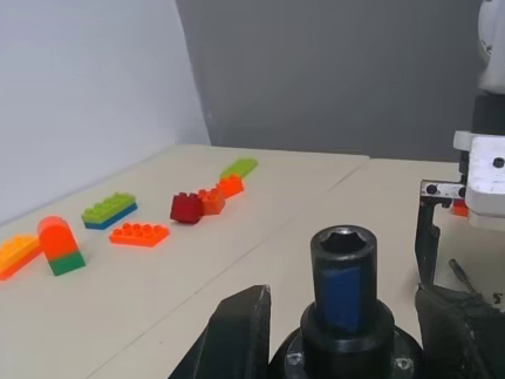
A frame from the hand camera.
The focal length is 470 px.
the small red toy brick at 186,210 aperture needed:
3.4 cm
